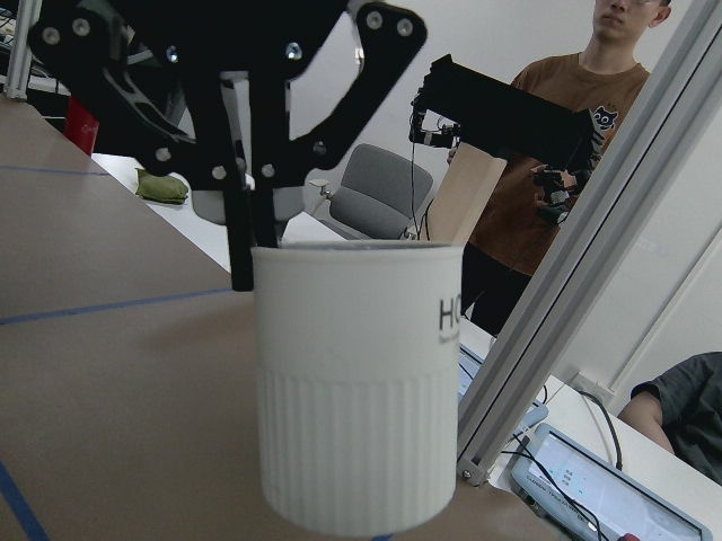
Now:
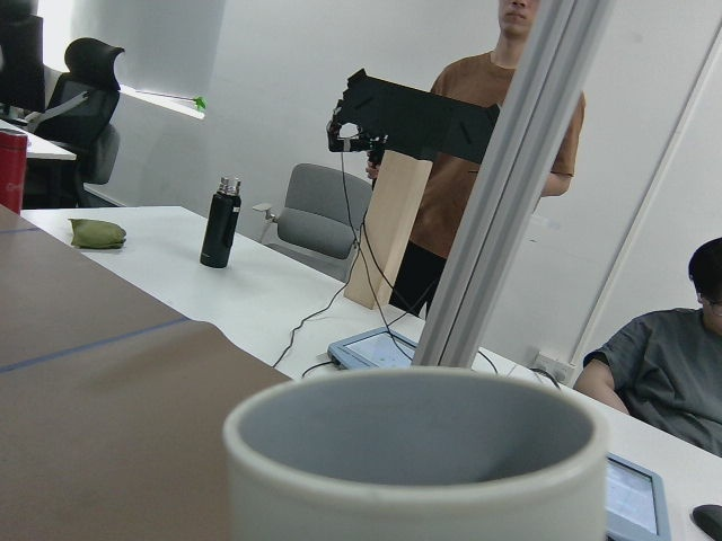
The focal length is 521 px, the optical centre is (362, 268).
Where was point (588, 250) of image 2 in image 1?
[649, 275]
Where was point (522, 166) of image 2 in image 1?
[639, 182]
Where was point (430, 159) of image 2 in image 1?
[506, 158]
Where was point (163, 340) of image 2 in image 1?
[219, 306]
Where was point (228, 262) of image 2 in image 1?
[284, 233]
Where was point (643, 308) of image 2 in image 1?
[698, 344]
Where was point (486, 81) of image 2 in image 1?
[571, 84]
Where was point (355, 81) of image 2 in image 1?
[439, 66]
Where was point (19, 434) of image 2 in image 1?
[75, 382]
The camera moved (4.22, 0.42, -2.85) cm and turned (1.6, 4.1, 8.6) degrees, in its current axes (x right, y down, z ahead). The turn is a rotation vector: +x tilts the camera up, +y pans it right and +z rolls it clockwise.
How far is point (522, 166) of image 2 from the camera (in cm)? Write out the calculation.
Match in image 1: (639, 182)
Lens distortion: small
Without the rotation = (639, 182) rotated by (-1.6, -4.1, -8.6) degrees = (578, 163)
Shift in x = 578 - 522 = 56 px
Pixels from centre = 578 - 362 = 216 px
Depth = (focal length * move right - pixels from centre * move ahead) / shift = (521 * 4.22 - 216 * (-2.85)) / 56 = (2198.62 - (-615.6)) / 56 = 2814.22 / 56 = 50.3 cm
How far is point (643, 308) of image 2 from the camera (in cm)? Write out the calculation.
Match in image 1: (698, 344)
Lens distortion: small
Without the rotation = (698, 344) rotated by (-1.6, -4.1, -8.6) degrees = (657, 309)
Shift in x = 657 - 643 = 14 px
Pixels from centre = 657 - 362 = 295 px
Depth = (focal length * move right - pixels from centre * move ahead) / shift = (521 * 4.22 - 295 * (-2.85)) / 14 = (2198.62 - (-840.75)) / 14 = 3039.37 / 14 = 217.1 cm
